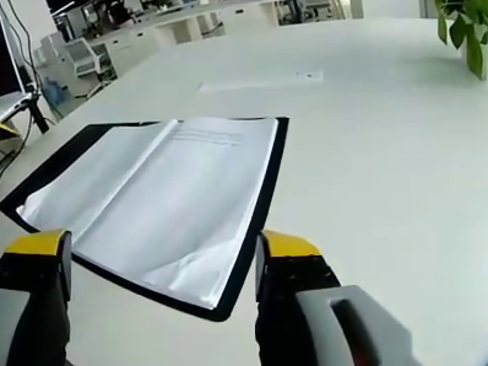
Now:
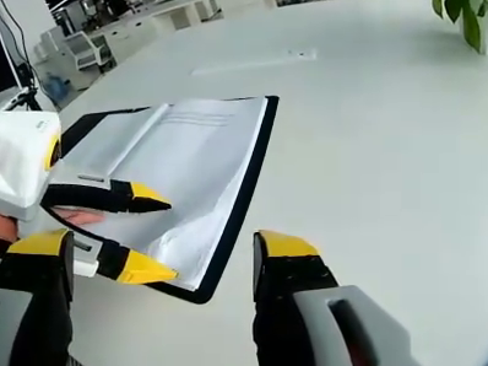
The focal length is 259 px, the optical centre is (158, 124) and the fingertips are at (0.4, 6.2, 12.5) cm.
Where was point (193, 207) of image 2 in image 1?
[209, 226]
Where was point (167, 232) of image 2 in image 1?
[187, 255]
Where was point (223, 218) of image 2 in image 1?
[239, 238]
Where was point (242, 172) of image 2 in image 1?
[256, 192]
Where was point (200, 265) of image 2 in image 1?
[217, 285]
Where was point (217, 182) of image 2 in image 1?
[232, 201]
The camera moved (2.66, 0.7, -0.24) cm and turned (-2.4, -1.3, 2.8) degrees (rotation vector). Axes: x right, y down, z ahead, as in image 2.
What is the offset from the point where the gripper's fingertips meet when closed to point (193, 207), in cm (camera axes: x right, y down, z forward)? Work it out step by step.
Same point in image 1: (209, 226)
Lens distortion: too large to triangulate
Depth ≈ 25.1 cm
Right of the camera ≈ 3.5 cm
Down from the camera ≈ 8.4 cm
From the fingertips = (right, down, depth) − fingertips = (3.5, 8.4, 25.1) − (0.4, 6.2, 12.5) = (3.1, 2.2, 12.6) cm
Between the fingers? no
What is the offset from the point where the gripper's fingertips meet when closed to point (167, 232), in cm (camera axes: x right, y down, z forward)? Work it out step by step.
Same point in image 1: (187, 255)
Lens distortion: too large to triangulate
Depth ≈ 23.1 cm
Right of the camera ≈ 0.8 cm
Down from the camera ≈ 10.3 cm
From the fingertips = (right, down, depth) − fingertips = (0.8, 10.3, 23.1) − (0.4, 6.2, 12.5) = (0.4, 4.1, 10.6) cm
Between the fingers? no
